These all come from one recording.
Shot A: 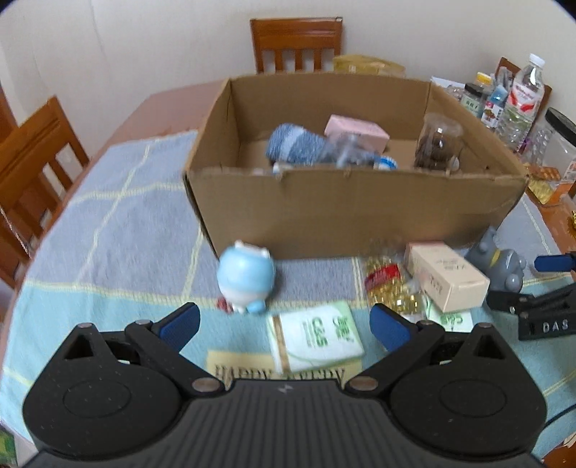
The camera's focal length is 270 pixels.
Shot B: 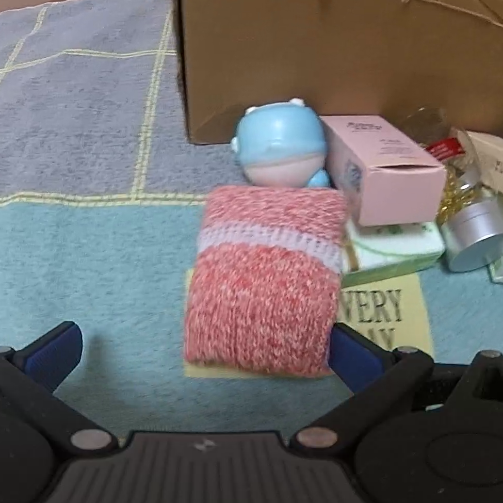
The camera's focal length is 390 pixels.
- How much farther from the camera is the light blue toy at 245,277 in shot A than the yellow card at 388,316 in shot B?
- 27 millimeters
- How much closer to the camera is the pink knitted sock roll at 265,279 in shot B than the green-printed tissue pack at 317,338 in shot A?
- 37 millimeters
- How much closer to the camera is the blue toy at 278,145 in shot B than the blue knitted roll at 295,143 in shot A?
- 126 millimeters
